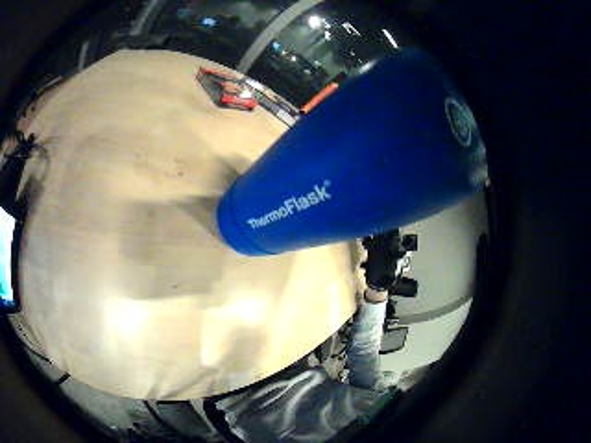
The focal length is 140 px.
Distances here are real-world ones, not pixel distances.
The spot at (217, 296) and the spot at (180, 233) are 2.8 in apart.
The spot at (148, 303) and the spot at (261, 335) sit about 5.0 in from each other.
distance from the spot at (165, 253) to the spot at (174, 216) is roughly 1.4 in
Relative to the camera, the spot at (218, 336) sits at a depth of 4.7 in.
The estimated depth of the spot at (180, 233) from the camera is 4.9 in.
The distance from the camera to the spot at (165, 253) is 4.5 in.
